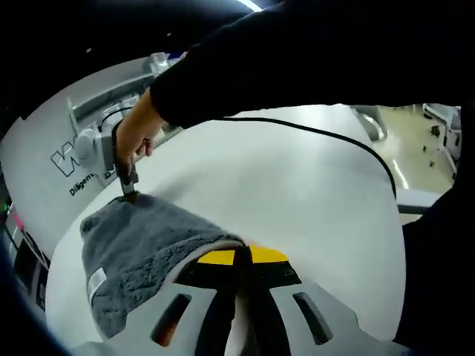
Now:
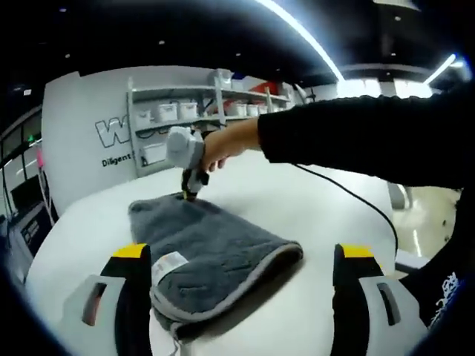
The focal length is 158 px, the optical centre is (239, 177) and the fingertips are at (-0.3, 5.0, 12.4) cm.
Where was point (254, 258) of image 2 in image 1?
[161, 269]
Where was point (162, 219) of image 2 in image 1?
[101, 231]
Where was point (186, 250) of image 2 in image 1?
[113, 264]
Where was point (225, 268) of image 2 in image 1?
[131, 285]
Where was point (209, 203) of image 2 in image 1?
[147, 196]
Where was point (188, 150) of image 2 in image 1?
[96, 150]
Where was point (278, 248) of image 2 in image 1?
[197, 250]
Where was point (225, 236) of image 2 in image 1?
[148, 236]
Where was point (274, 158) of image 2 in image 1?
[182, 123]
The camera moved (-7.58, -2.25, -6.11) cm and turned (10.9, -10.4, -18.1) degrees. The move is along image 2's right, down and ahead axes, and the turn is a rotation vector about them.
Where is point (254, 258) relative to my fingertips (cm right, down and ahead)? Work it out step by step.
Same point in image 1: (161, 269)
Lens distortion: too large to triangulate
Estimated depth ≈ 14.3 cm
Right of the camera ≈ 1.5 cm
Down from the camera ≈ 8.2 cm
From the fingertips = (right, down, depth) - fingertips = (1.5, 8.2, 14.3) - (-0.3, 5.0, 12.4) = (1.8, 3.2, 1.9) cm
Would closing now pinch that exact spot? no
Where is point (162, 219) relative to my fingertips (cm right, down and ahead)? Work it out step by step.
Same point in image 1: (101, 231)
Lens distortion: too large to triangulate
Estimated depth ≈ 26.4 cm
Right of the camera ≈ -14.5 cm
Down from the camera ≈ 7.9 cm
From the fingertips = (right, down, depth) - fingertips = (-14.5, 7.9, 26.4) - (-0.3, 5.0, 12.4) = (-14.2, 2.9, 14.0) cm
Would closing now pinch that exact spot? no
